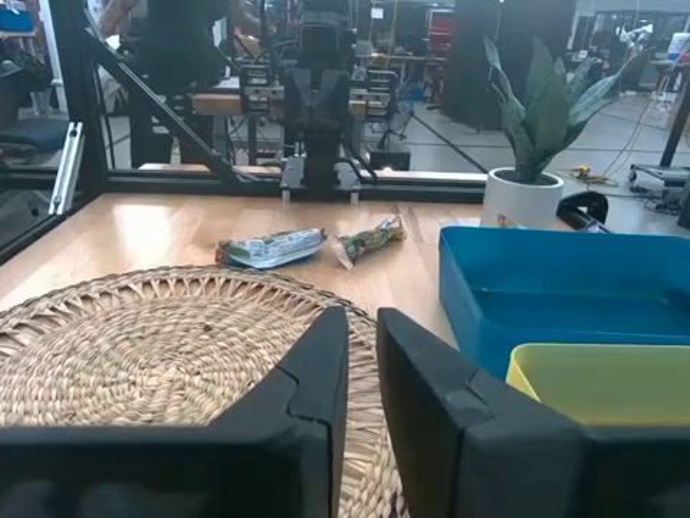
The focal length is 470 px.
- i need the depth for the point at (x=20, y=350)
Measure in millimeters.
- 354 millimetres
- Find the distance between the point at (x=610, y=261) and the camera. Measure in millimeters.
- 480 millimetres
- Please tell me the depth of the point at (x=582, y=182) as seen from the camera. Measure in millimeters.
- 4026 millimetres
